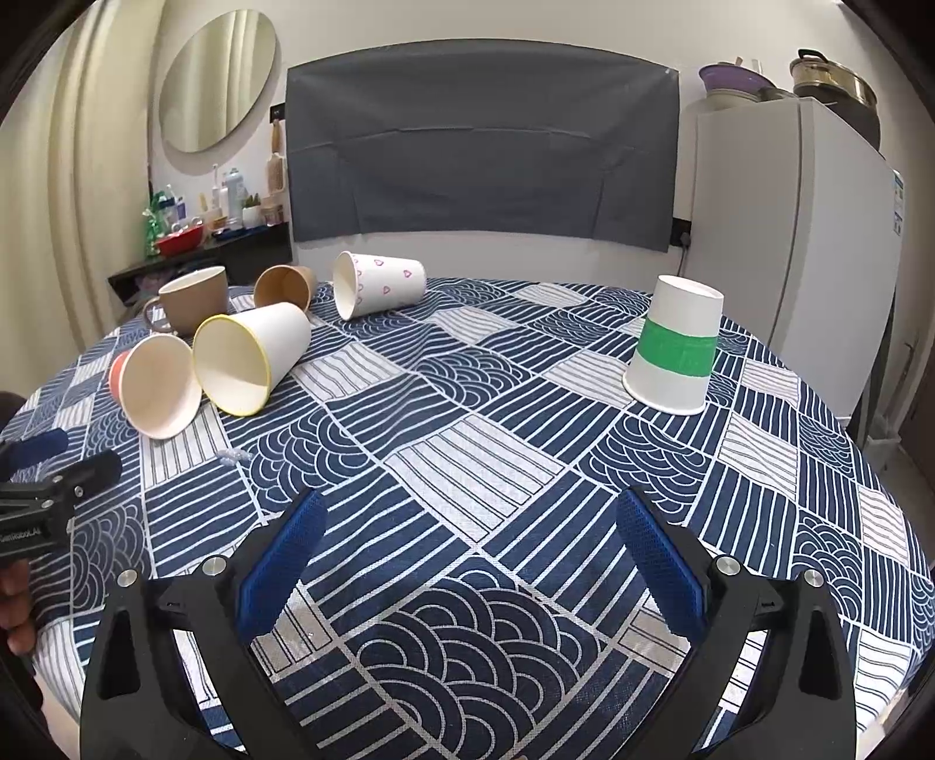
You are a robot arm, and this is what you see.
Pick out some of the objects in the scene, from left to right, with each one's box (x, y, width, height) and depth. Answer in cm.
- brown mug: [142, 266, 86, 70]; 33.0 cm
- white yellow-rimmed paper cup: [192, 302, 119, 114]; 23.5 cm
- brown paper cup: [254, 265, 63, 46]; 38.4 cm
- white heart-patterned paper cup: [333, 251, 93, 69]; 34.6 cm
- white yellow-rimmed paper cup: [623, 275, 100, 141]; 23.0 cm

